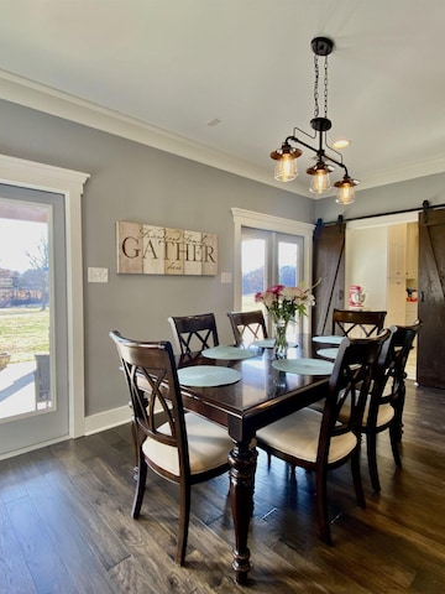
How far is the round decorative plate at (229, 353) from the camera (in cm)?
230.9
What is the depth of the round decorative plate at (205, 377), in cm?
177.6
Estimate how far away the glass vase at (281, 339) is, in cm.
225.3
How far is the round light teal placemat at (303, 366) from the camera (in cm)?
194.9
